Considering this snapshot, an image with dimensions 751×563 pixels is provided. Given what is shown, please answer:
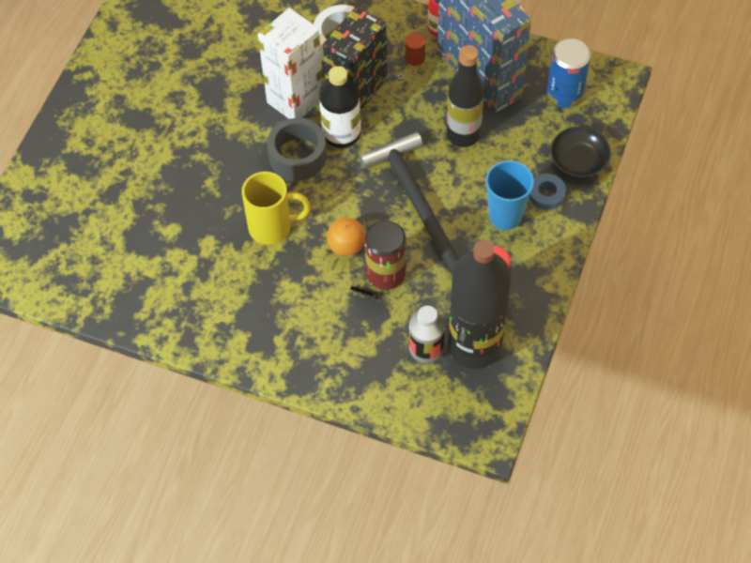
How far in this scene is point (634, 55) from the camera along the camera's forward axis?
3.762 metres

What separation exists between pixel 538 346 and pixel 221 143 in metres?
0.677

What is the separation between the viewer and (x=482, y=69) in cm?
258.5

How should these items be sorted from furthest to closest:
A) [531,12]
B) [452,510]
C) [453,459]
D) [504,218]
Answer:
1. [531,12]
2. [452,510]
3. [504,218]
4. [453,459]

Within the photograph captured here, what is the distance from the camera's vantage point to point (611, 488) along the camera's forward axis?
125.88 inches

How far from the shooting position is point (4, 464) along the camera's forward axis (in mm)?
3248

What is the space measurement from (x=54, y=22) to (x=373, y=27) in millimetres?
1571

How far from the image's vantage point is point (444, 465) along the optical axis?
3.229 meters

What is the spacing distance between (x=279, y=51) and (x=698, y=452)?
138.2 cm

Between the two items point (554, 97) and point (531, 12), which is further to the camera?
point (531, 12)

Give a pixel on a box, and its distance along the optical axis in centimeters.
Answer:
(493,43), 249.3 centimeters

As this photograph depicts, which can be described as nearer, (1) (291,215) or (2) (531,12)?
(1) (291,215)

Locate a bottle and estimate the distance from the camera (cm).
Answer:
[340, 109], 250.7 cm

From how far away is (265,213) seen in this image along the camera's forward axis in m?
2.428

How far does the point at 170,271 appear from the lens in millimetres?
2494

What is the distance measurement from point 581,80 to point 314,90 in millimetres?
470

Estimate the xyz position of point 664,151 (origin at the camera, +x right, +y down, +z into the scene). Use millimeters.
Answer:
(707, -319, 3619)

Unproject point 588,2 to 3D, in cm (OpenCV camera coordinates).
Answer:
(55.4, -72.8, 384.9)

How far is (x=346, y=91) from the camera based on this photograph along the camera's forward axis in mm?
2495
